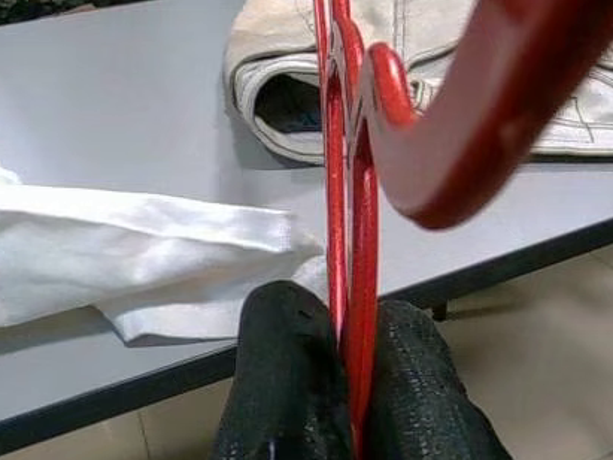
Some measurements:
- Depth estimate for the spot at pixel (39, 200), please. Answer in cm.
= 19.3
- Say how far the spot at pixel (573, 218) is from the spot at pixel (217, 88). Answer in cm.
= 28.9
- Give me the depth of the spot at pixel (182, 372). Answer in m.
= 0.209
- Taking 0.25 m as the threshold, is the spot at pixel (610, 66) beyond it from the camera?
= Yes
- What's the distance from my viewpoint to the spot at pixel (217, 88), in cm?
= 46.7
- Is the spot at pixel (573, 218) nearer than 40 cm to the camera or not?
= Yes
